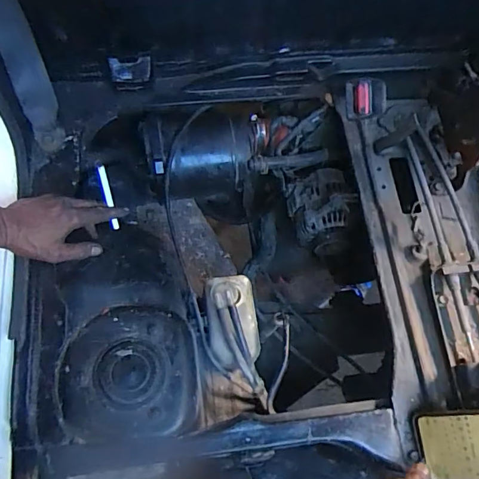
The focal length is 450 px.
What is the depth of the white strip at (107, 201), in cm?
62.5
